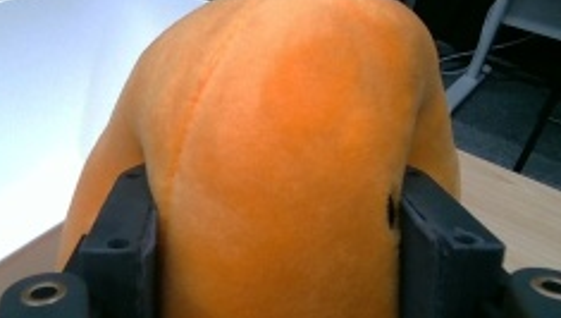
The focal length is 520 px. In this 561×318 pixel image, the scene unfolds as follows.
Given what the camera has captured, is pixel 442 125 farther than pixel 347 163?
Yes

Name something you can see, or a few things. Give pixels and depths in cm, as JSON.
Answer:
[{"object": "orange plush ball", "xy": [282, 223], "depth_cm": 7.6}]

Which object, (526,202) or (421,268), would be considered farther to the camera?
(526,202)

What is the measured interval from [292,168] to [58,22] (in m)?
0.321

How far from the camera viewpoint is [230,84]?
3.11 inches

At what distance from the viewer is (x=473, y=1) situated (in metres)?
2.010

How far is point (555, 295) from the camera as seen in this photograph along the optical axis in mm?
69

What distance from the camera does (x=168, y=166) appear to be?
0.081 m

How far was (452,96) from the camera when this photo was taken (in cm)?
180.4

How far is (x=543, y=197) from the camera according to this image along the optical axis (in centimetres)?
45.8

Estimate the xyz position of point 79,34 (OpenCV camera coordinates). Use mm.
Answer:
(-144, -89, 360)

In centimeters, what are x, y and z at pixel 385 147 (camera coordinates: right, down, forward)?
(1.6, -0.2, 8.2)

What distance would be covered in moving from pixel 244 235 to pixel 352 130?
0.023 meters

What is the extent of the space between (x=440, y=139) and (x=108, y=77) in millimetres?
328

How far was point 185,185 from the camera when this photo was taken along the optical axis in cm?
7.9

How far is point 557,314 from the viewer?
0.210ft

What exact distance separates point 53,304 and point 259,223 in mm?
30

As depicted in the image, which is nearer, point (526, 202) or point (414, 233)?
point (414, 233)
